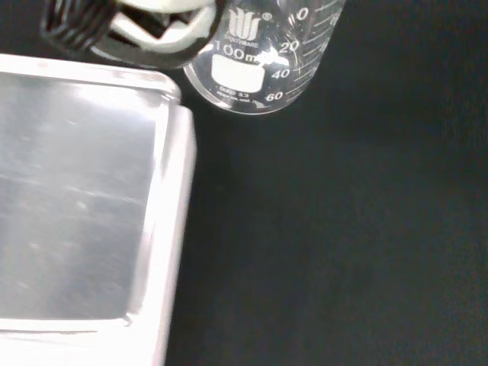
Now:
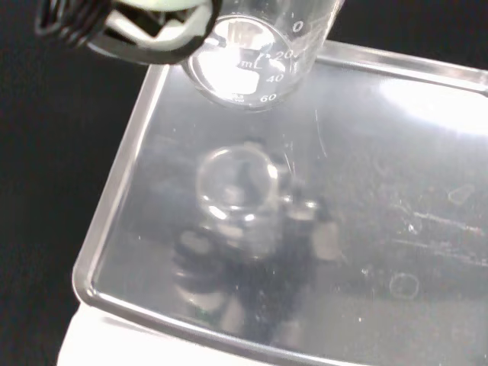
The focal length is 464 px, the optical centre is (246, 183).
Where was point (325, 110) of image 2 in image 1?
[30, 117]
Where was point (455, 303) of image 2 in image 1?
[121, 262]
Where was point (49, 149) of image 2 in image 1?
out of view
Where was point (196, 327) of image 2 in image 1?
out of view
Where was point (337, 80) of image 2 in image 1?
[44, 92]
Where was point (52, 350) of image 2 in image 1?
out of view
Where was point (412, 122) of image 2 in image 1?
[105, 121]
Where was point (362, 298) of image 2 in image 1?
[40, 268]
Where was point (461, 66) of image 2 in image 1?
[148, 73]
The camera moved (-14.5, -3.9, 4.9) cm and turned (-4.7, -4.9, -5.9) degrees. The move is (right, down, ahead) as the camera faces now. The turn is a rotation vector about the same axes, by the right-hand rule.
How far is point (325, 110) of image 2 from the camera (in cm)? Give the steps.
Match in image 1: (30, 117)
Lens distortion: small
Corrected for the turn = (30, 117) rotated by (4.7, 4.9, 5.9) degrees = (83, 61)
Shift in x = 83 - 325 = -242 px
Pixels from centre = 83 - 246 = -163 px
Depth = (focal length × move right - pixels from centre × move ahead) / shift = (464 × (-14.5) - (-163) × 4.9) / (-242) = (-6728 - (-798.7)) / (-242) = -5929.3 / (-242) = 24.5 cm
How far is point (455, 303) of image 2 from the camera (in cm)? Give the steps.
Match in image 1: (121, 262)
Lens distortion: small
Corrected for the turn = (121, 262) rotated by (4.7, 4.9, 5.9) degrees = (158, 211)
Shift in x = 158 - 455 = -297 px
Pixels from centre = 158 - 246 = -88 px
Depth = (focal length × move right - pixels from centre × move ahead) / shift = (464 × (-14.5) - (-88) × 4.9) / (-297) = (-6728 - (-431.2)) / (-297) = -6296.8 / (-297) = 21.2 cm
